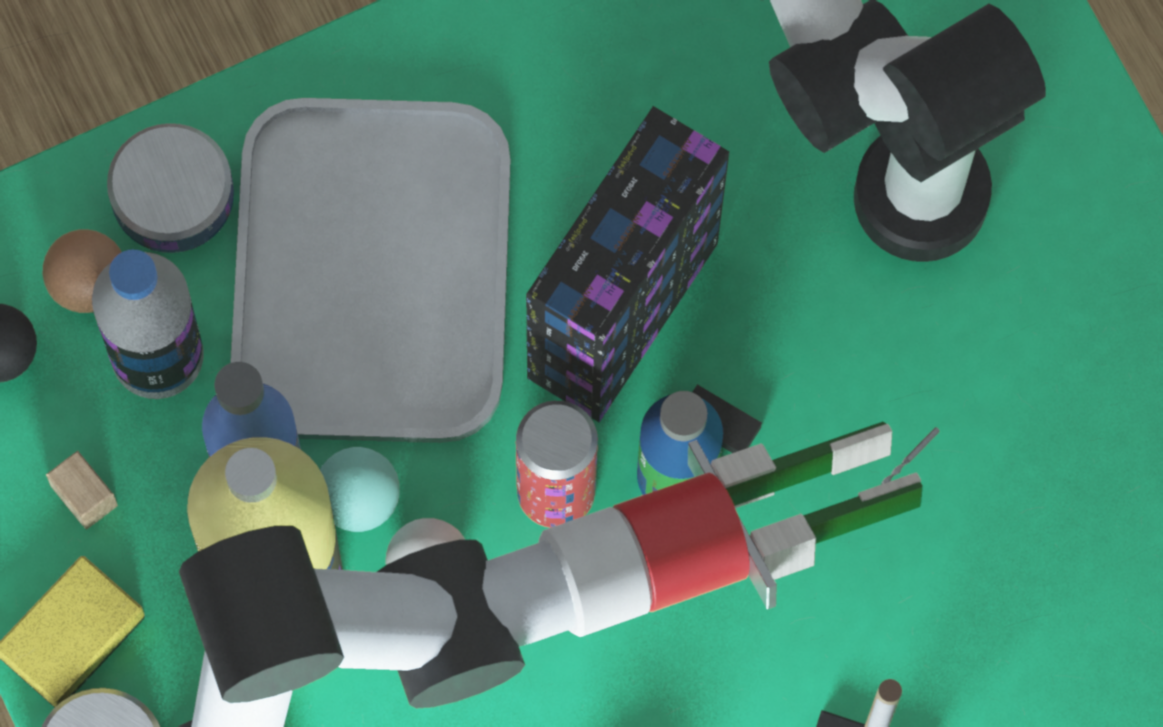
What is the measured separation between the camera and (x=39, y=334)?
9.400 ft

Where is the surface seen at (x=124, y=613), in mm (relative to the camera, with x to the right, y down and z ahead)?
(-304, 167, 2782)

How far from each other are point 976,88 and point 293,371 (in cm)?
53.3

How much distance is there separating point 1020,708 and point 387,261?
1.737 feet

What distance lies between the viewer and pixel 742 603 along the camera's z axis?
281.5cm

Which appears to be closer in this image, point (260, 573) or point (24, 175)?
point (260, 573)

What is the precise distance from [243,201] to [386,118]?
11.7cm

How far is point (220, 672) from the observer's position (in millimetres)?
2265

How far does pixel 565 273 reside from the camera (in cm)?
268.0

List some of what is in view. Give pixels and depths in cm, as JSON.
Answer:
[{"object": "bottle", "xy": [148, 324], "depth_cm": 272.0}]

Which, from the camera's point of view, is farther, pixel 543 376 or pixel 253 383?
pixel 543 376

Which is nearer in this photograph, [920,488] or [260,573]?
[260,573]

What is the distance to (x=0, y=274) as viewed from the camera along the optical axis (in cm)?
287.7

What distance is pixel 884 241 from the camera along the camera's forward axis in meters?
2.867

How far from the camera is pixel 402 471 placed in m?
2.839

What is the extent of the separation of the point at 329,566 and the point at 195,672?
182 mm

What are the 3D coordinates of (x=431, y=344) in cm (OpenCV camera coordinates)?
(-10.3, -1.3, 286.2)

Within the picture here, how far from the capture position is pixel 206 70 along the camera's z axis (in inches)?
146.46
